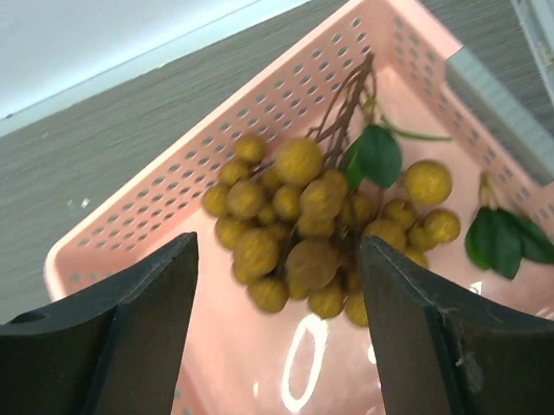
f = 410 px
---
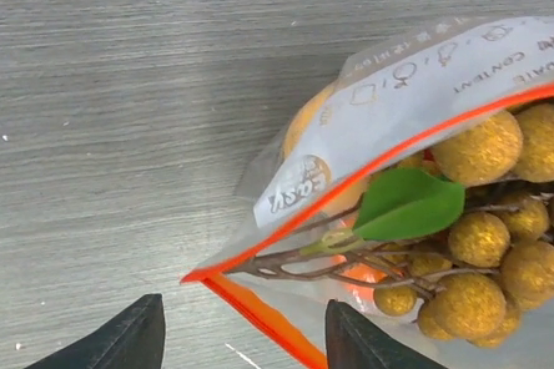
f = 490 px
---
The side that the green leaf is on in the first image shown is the right.
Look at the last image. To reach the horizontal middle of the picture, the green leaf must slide left.
